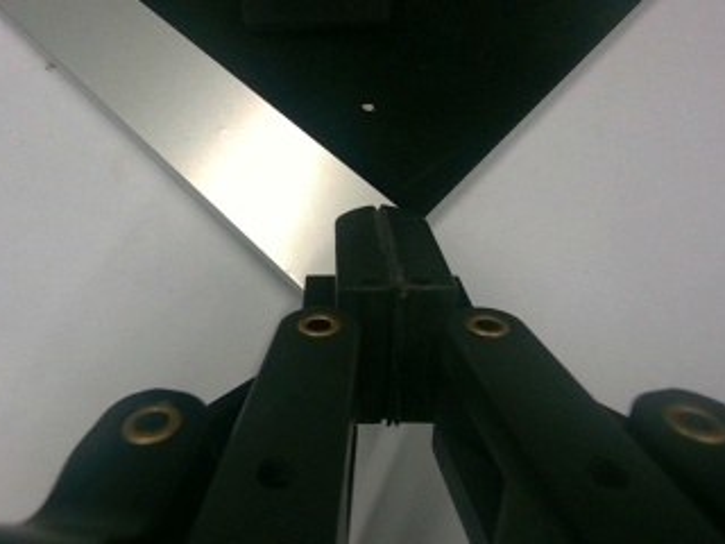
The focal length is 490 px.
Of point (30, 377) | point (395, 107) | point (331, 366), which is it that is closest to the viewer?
point (331, 366)

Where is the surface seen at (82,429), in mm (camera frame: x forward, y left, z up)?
(99, 58, -33)

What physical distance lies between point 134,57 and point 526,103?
10.8 cm

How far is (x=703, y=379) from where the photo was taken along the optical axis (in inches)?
4.12

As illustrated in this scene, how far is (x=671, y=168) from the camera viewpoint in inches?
4.89

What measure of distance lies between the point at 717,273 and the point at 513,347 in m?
0.07

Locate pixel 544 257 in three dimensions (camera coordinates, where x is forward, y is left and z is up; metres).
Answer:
(0.115, -0.042, 0.003)

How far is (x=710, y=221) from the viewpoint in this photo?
11.9 centimetres

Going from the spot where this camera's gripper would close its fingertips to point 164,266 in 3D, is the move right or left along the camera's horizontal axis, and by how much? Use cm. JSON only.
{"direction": "left", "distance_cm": 4.7}

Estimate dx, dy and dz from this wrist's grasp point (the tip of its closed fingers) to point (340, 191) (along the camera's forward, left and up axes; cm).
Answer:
(0.1, 0.6, 1.3)

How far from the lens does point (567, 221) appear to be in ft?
0.39

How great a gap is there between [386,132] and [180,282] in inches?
2.38

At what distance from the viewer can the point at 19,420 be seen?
99mm

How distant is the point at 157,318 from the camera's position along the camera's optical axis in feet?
0.35

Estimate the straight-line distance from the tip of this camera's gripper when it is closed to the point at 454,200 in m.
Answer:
0.03

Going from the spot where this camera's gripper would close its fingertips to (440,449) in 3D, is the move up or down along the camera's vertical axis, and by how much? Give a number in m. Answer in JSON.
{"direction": "down", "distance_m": 0.034}

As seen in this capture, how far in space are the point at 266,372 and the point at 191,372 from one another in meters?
0.05

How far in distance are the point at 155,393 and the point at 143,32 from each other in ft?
0.39

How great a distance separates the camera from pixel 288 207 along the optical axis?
0.12 metres

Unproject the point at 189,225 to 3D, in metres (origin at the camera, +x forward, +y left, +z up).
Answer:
(0.117, 0.042, 0.011)

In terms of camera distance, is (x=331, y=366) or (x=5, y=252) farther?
(x=5, y=252)

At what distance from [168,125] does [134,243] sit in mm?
34

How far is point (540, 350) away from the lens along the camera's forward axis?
70mm

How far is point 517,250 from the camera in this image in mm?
115

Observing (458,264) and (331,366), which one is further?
(458,264)

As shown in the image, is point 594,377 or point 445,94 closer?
point 594,377

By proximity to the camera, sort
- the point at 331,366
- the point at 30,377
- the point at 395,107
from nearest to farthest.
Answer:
the point at 331,366, the point at 30,377, the point at 395,107
